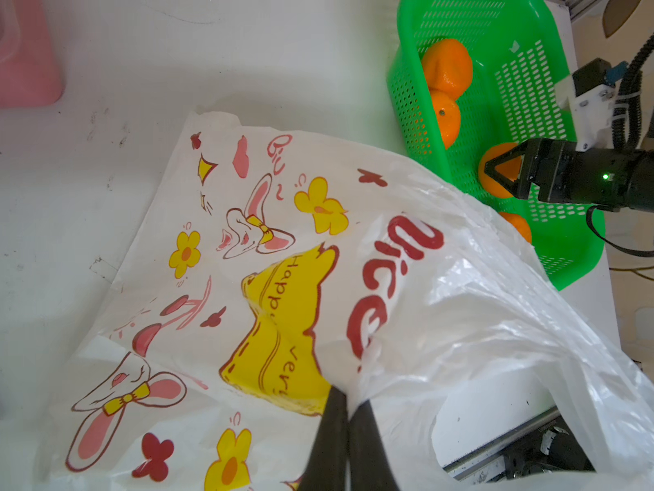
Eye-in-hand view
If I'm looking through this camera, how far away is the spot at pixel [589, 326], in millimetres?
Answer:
124 mm.
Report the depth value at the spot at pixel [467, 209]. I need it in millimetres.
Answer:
135 mm.
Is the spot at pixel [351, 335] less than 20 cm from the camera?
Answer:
Yes.
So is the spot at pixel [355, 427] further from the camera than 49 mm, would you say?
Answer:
Yes.
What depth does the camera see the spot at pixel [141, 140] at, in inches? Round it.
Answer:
11 in.
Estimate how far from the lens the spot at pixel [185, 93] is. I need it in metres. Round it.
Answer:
0.31 m.
